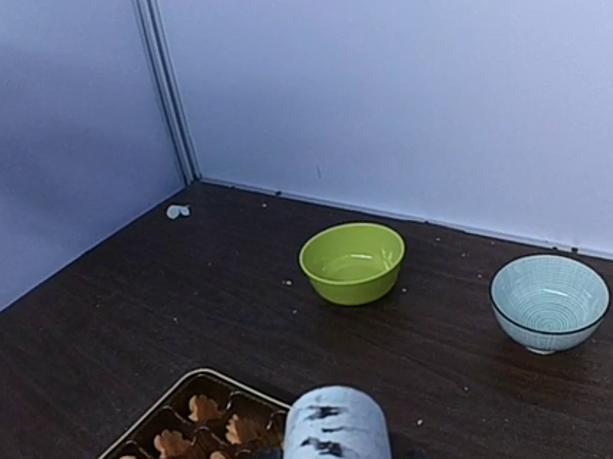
Imagine someone sliding the pale striped bowl seen at <548, 298> over to the green bowl seen at <350, 262>. Right or left, in the image? Return JSON.
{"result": "left"}
Is the green bowl seen at <350, 262> wider than 6 cm across? Return JSON.
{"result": true}
